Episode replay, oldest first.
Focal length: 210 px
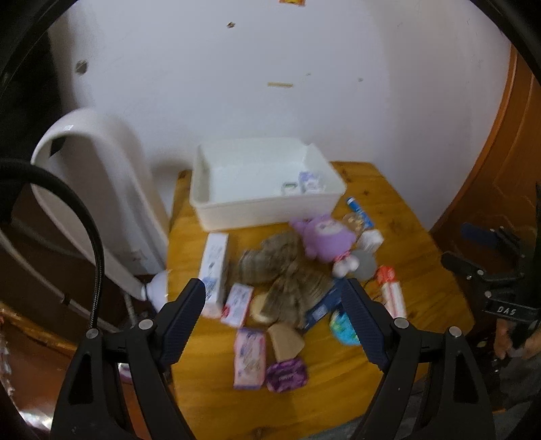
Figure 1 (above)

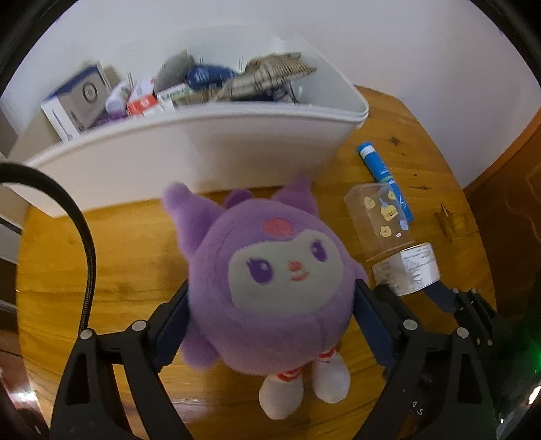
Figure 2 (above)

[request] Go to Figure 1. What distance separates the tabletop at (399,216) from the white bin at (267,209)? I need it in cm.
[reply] Somewhere around 35.7 cm.
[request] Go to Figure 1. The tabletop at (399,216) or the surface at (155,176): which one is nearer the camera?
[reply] The tabletop at (399,216) is nearer the lens.
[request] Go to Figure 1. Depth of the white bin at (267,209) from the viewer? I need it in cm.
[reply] Somewhere near 39.2 cm.
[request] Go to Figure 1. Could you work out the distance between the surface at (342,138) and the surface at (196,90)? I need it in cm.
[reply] Roughly 43.2 cm in a straight line.
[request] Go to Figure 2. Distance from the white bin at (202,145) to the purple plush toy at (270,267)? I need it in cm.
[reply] Somewhere around 7.9 cm.
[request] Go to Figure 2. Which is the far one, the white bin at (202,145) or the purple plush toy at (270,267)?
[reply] That would be the white bin.
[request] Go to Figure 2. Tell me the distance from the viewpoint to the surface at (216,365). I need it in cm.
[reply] About 11.2 cm from the camera.
